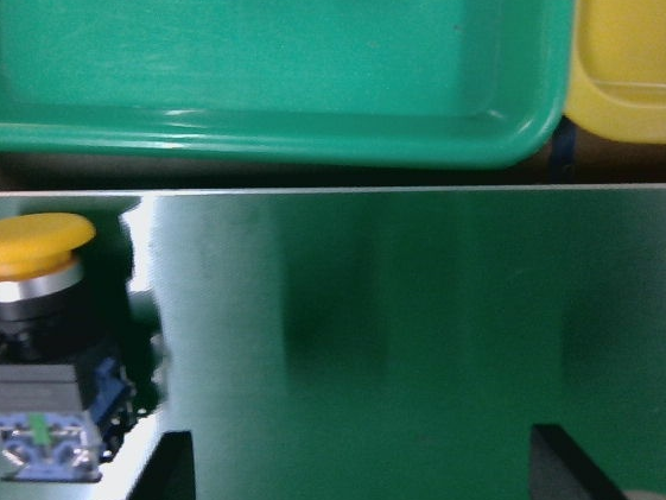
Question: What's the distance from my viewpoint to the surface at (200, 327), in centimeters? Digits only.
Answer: 18.0

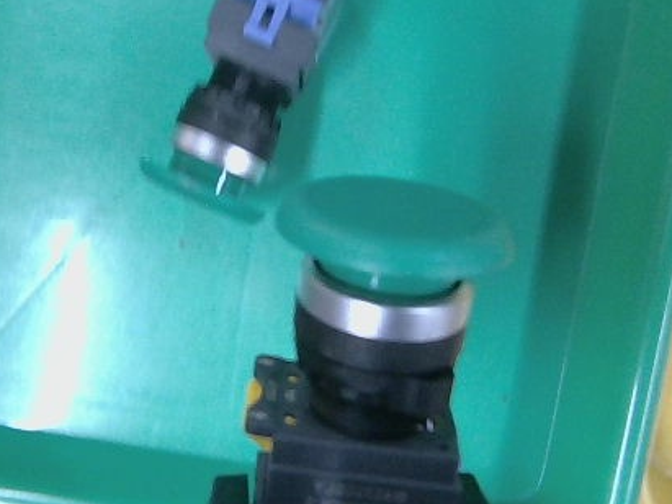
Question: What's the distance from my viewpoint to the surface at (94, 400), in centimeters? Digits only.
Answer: 25.0

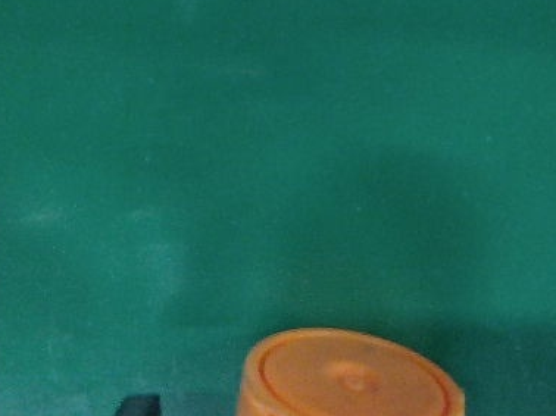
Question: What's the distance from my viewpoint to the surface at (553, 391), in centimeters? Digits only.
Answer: 16.1

